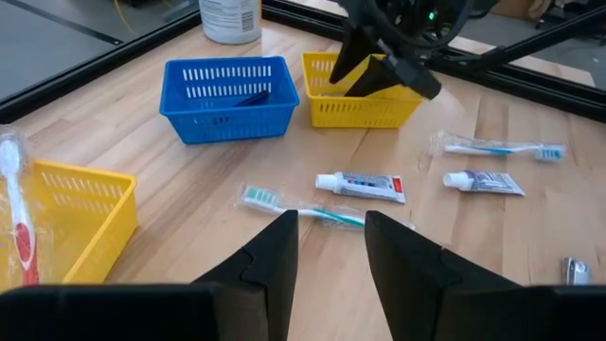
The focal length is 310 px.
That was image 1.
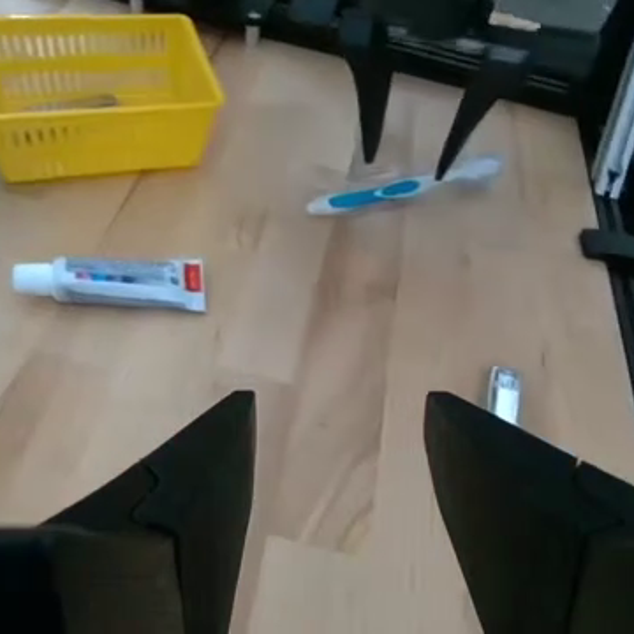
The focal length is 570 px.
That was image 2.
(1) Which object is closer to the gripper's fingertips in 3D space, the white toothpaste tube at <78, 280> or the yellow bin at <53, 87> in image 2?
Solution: The white toothpaste tube
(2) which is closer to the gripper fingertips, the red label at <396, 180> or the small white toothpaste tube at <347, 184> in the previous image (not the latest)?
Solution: The small white toothpaste tube
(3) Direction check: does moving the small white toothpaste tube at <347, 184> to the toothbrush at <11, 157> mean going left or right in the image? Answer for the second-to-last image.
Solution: Left
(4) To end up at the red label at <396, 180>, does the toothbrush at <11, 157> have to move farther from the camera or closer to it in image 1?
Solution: Farther
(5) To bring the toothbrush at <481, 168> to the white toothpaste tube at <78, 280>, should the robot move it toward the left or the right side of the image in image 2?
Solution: Left
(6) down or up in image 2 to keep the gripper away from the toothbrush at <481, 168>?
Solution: Down
